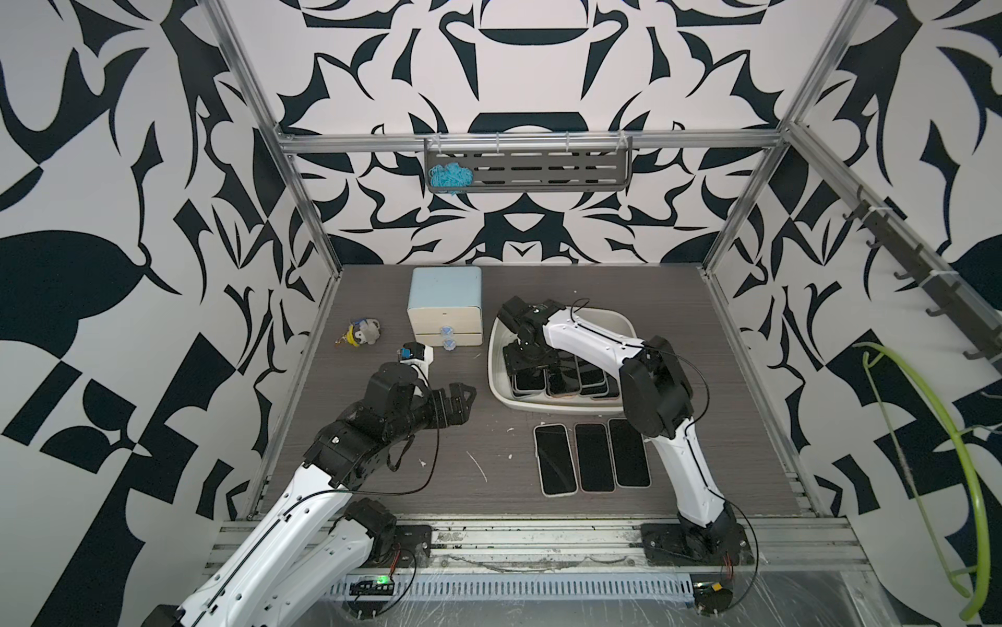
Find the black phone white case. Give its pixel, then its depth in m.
(593, 450), 0.862 m
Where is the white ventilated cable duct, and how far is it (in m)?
(514, 585), 0.717 m
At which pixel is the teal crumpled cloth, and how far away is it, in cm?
(451, 175), 92.2 cm
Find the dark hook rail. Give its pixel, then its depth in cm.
(948, 296), 55.4 cm
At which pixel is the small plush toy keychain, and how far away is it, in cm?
(364, 330), 101.4 cm
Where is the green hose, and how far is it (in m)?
(952, 574), 0.547 m
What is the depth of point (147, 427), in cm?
61.5
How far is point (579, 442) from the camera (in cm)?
87.6
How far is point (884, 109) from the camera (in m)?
0.70
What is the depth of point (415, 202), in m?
1.09
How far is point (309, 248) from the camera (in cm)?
113.9
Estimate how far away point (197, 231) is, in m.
0.72
